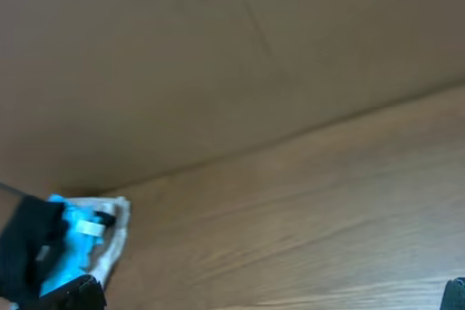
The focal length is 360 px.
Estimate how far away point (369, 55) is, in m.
0.674
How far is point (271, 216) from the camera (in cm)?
75.8
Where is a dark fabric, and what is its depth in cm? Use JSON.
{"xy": [31, 239], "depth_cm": 78.5}
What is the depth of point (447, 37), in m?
0.649
